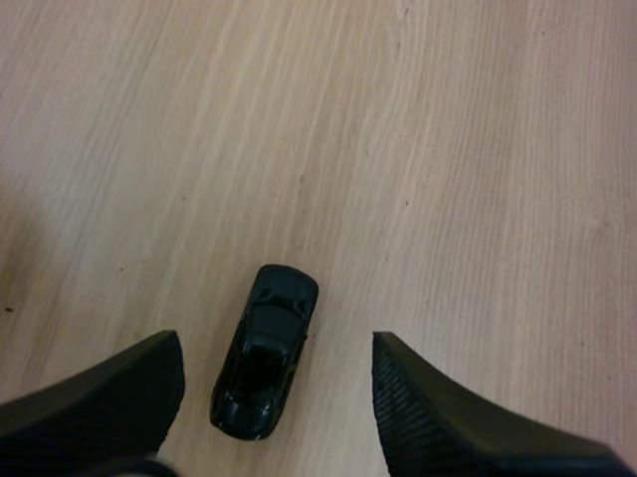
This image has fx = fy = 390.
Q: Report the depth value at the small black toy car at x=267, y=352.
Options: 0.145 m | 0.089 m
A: 0.145 m
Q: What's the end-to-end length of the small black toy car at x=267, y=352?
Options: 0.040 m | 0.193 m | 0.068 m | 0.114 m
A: 0.068 m
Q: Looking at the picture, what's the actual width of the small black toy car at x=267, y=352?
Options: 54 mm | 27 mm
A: 27 mm
